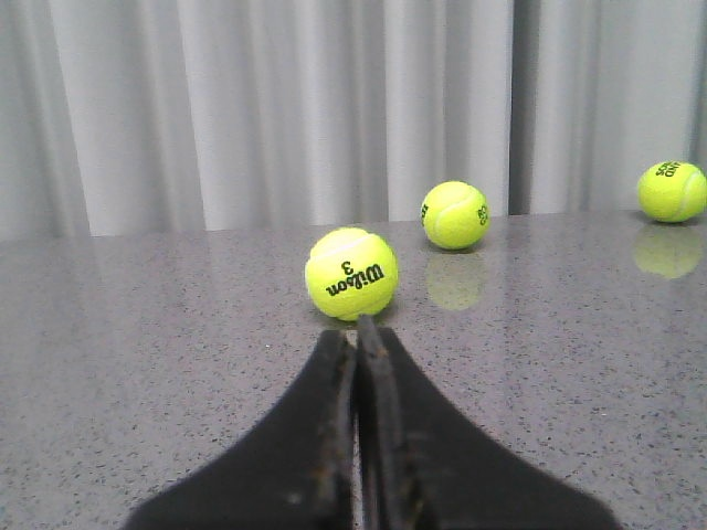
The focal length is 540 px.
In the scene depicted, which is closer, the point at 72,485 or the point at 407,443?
the point at 407,443

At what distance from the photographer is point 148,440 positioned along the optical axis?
28.2 centimetres

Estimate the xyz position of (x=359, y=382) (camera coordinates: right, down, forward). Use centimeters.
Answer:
(0.1, 3.0, 11.3)

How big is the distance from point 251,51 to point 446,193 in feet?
0.982

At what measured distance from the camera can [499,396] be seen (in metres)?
0.299

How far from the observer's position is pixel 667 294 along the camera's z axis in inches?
16.42

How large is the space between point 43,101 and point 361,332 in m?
0.685

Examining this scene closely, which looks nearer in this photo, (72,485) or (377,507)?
(377,507)

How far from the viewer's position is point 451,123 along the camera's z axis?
0.668m

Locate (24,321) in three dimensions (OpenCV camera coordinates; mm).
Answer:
(-268, 66, 444)

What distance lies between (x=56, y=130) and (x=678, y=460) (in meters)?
0.699

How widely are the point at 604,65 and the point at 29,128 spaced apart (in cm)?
70.1

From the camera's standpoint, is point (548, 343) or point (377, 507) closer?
point (377, 507)

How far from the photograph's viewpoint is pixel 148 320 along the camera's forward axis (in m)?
0.430

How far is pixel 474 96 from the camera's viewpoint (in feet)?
2.120

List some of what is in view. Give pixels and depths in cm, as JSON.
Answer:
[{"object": "yellow ball", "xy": [350, 273], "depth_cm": 37.1}]

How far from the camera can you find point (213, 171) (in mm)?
662

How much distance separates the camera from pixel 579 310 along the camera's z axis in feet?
1.309
